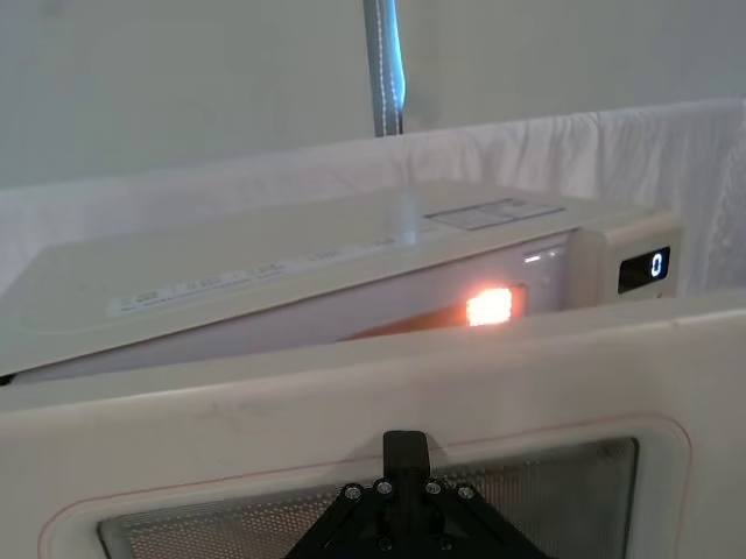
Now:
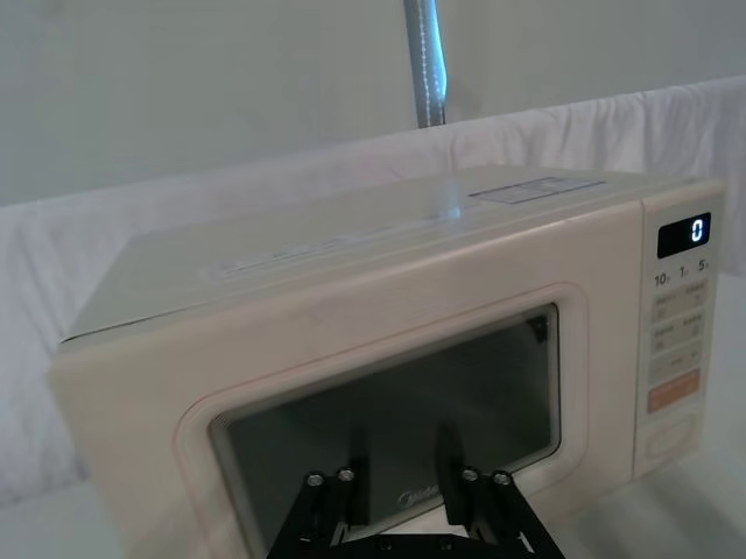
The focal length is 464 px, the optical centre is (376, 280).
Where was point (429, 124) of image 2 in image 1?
[385, 132]
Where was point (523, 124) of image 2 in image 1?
[481, 138]
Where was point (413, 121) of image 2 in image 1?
[370, 128]
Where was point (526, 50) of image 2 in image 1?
[485, 62]
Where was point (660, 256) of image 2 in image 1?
[620, 292]
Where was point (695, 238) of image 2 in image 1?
[654, 272]
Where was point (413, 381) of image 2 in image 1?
hidden
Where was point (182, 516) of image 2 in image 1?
out of view
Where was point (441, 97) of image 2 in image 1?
[398, 104]
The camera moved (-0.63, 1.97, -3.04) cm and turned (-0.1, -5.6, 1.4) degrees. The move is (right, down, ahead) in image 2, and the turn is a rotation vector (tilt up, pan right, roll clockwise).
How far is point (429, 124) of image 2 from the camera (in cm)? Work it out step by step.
Match in image 1: (385, 132)
Lens distortion: small
With the camera's turn undone = (385, 132) rotated by (0.1, 5.6, -1.4) degrees = (427, 129)
Disparity in y = 129 - 124 = 5 px, too small to triangulate
Depth ≈ 86.9 cm
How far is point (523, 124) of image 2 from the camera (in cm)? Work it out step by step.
Match in image 1: (481, 138)
Lens distortion: small
With the camera's turn undone = (481, 138) rotated by (0.1, 5.6, -1.4) degrees = (526, 130)
Disparity in y = 130 - 124 = 6 px, too small to triangulate
Depth ≈ 67.0 cm
